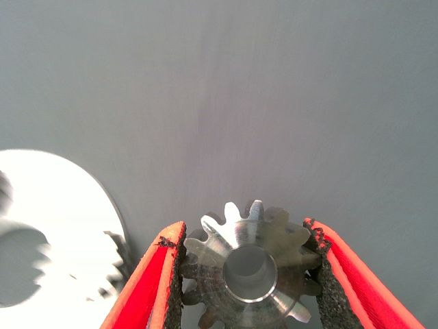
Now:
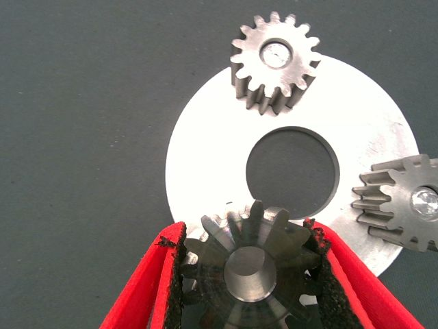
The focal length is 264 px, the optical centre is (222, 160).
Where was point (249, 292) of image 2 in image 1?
moved
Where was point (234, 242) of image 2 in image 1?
moved
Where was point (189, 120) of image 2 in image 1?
out of view
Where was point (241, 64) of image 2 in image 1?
out of view
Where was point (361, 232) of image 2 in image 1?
[80, 307]
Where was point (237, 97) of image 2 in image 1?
out of view
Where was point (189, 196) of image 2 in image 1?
out of view
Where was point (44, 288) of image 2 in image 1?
out of view
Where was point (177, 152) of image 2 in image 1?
out of view
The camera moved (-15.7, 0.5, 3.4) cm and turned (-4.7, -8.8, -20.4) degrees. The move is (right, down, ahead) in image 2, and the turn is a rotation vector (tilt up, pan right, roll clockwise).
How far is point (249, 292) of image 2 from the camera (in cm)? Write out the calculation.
Same point in image 1: it moved, so can't triangulate
Depth by eye ≈ 7.7 cm
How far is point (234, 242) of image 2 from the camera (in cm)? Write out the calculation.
Same point in image 1: it moved, so can't triangulate
Depth by eye ≈ 7.9 cm
